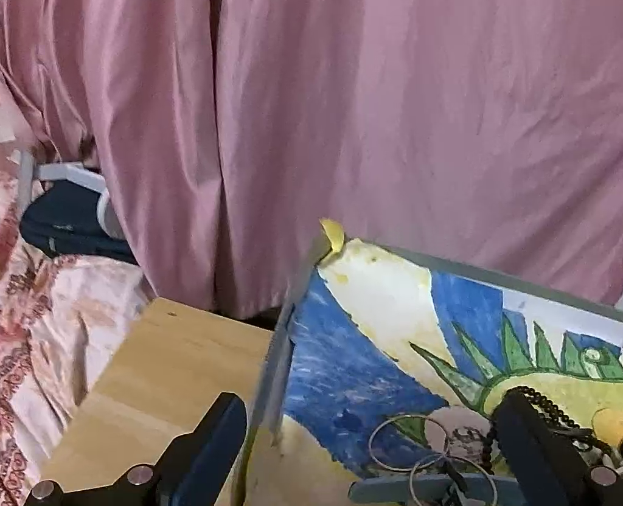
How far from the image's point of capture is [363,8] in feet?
1.876

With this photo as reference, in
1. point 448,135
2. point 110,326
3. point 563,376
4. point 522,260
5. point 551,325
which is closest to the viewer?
point 563,376

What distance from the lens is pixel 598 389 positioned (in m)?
0.233

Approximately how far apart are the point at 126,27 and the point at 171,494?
2.084 feet

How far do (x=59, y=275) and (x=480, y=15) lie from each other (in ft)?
2.734

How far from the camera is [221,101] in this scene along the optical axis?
59.8cm

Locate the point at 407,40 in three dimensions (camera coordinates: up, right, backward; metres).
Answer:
(0.386, 0.153, -0.576)

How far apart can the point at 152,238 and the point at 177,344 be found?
0.394 m

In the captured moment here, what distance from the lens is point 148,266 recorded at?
568 mm

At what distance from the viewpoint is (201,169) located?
0.634 metres

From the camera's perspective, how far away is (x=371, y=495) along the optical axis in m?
0.150

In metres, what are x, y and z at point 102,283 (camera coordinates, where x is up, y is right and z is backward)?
(-0.037, -0.338, -0.533)

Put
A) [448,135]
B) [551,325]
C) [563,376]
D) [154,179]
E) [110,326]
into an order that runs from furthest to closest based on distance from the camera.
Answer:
[448,135] → [154,179] → [110,326] → [551,325] → [563,376]

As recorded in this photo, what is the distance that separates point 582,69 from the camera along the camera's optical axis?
46.6cm

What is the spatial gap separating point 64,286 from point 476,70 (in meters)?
0.780

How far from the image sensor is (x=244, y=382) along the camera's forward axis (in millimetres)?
213

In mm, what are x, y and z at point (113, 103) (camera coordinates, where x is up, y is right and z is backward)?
(239, -316, -495)

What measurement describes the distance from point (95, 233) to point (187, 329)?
0.521 metres

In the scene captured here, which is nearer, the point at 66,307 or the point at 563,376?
the point at 563,376

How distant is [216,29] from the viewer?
0.548m

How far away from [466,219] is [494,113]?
0.744 ft

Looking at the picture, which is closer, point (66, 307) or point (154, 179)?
point (66, 307)

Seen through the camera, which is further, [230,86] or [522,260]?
[522,260]
